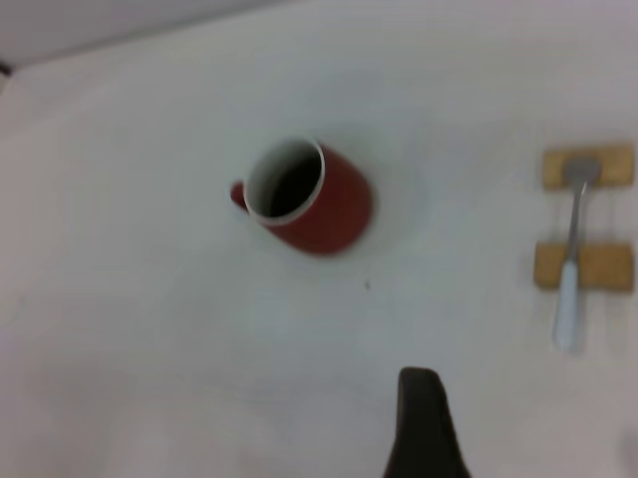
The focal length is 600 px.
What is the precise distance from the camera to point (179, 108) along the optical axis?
735 mm

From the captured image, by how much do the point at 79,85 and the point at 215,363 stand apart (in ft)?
1.609

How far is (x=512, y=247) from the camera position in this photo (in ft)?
1.579

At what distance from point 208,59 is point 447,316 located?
1.466ft

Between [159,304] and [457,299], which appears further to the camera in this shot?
[159,304]

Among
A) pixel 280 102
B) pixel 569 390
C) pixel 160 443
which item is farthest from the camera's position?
pixel 280 102

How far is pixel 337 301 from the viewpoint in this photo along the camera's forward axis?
53.9 cm

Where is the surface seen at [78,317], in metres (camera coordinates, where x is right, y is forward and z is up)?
(-0.267, 0.691, -0.082)

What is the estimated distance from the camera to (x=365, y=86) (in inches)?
24.15

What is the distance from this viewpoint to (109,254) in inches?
27.65

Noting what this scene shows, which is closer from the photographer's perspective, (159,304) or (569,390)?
(569,390)

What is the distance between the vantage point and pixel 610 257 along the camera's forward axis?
417mm

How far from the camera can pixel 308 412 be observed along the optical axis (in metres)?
0.515

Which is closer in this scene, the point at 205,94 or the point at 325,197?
the point at 325,197

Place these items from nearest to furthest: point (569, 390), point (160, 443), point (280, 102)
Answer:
point (569, 390) → point (160, 443) → point (280, 102)

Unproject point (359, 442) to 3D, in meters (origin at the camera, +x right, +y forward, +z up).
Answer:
(0.036, 0.484, -0.158)

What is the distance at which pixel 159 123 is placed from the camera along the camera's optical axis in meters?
0.741

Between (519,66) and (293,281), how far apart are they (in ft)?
0.917

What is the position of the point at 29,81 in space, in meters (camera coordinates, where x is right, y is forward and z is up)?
(-0.426, 0.917, 0.245)

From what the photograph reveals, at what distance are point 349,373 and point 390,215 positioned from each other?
0.145 m

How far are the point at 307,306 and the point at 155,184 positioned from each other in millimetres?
269

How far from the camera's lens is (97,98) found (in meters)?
0.819

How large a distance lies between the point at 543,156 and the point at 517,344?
0.502 ft
